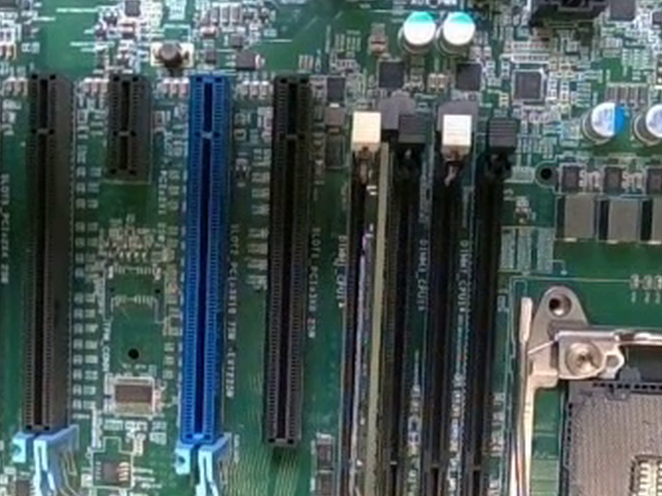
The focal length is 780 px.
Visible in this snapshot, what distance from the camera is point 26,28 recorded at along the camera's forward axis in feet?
0.66

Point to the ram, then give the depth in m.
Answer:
(365,358), 0.195 m

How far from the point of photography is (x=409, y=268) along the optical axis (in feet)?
0.64

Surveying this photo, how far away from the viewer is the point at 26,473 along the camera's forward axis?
0.20 metres

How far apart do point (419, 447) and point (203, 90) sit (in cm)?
10.3

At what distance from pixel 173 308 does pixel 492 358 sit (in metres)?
0.08

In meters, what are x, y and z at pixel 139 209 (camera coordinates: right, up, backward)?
(-0.049, 0.010, -0.200)

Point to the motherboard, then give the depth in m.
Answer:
(133, 316), 0.199 m

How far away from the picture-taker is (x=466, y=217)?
0.644 feet

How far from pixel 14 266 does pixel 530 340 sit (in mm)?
133

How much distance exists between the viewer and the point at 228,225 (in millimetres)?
199

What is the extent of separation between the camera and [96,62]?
0.20 m

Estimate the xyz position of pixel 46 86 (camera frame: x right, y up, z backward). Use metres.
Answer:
(-0.071, 0.040, -0.194)

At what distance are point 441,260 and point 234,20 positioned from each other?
79 millimetres

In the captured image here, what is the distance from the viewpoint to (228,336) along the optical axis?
0.20 m

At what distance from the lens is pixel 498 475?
0.20 metres
